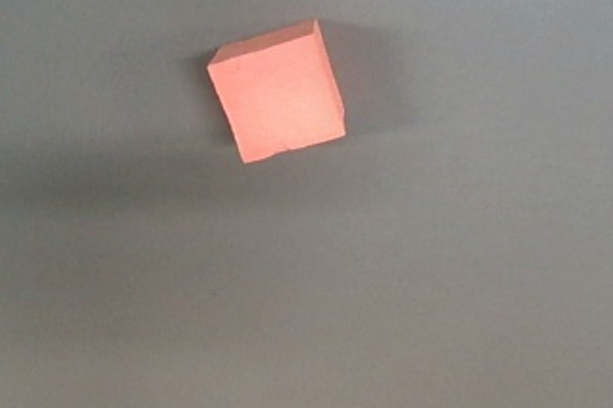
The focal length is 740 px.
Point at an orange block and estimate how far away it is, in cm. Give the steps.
Position in the image: (275, 84)
Endpoints: (224, 109), (334, 76)
Apparent size = √((334 − 224)² + (109 − 76)²) = 115 px
Real size ≈ 6.5 cm
Distance from the camera = focal length × real size ÷ apparent size = 740 × 6.5 ÷ 115 = 41.8 cm
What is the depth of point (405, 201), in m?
0.498
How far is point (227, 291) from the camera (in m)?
0.530
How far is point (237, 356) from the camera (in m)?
0.554
